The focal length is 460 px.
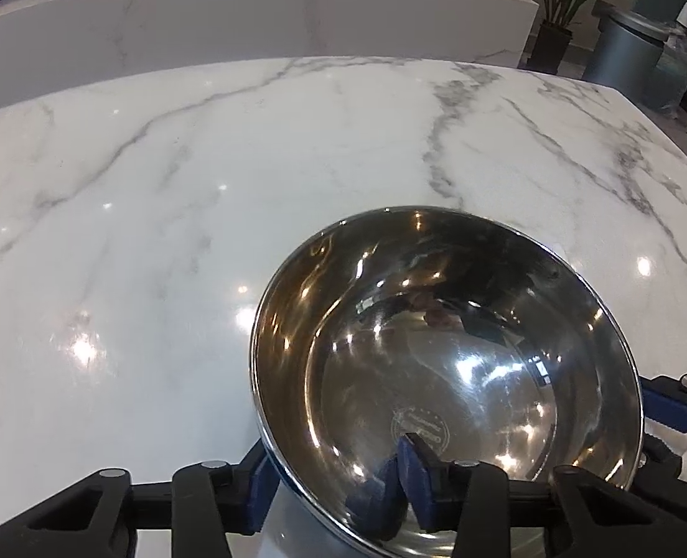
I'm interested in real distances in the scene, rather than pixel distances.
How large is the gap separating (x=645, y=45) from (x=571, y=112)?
138.2cm

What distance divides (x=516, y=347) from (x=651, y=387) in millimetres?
59

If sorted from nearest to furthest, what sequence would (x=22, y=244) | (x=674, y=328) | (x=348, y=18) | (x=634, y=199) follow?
(x=22, y=244), (x=674, y=328), (x=634, y=199), (x=348, y=18)

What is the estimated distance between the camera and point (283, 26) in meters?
1.197

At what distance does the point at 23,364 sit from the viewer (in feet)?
0.593

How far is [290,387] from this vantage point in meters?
0.142

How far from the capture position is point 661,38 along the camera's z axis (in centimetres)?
126.0

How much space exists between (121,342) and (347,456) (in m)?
0.120

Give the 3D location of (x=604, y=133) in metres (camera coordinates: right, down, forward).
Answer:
(0.276, -0.164, 0.425)

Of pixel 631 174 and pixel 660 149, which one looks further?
pixel 660 149

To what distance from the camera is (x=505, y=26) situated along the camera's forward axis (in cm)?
134.6

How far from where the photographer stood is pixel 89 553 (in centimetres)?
5.6

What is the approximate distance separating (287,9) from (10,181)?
113.9 cm

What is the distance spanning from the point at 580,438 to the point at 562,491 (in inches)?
3.16

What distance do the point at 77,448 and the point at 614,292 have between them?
1.026 feet

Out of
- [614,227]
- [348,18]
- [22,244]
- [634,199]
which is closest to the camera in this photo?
[22,244]

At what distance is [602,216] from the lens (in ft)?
1.043

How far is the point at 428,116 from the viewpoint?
0.366m

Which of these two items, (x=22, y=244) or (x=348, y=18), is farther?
(x=348, y=18)

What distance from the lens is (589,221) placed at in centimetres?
31.1

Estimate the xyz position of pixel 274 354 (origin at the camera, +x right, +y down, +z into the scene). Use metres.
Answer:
(-0.021, 0.023, 0.137)

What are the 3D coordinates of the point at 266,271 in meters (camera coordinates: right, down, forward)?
(-0.039, -0.004, 0.235)

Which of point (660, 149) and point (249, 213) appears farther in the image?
point (660, 149)
